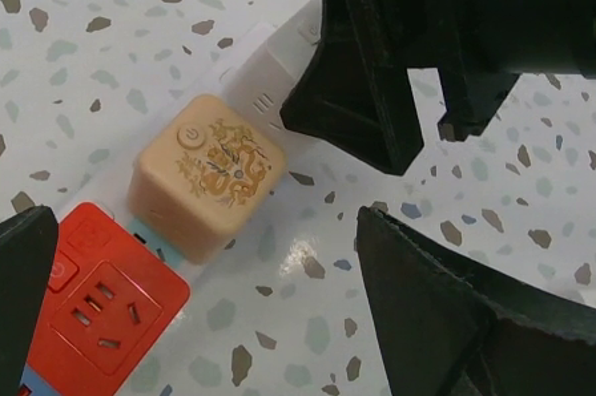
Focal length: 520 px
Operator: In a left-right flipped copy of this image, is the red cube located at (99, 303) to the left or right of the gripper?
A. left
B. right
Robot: B. right
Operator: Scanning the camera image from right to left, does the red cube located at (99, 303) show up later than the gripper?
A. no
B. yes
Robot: B. yes
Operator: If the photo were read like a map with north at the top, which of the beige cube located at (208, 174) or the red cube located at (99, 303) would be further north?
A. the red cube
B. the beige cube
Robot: B. the beige cube
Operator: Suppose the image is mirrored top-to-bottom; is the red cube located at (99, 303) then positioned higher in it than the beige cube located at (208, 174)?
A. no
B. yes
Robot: B. yes
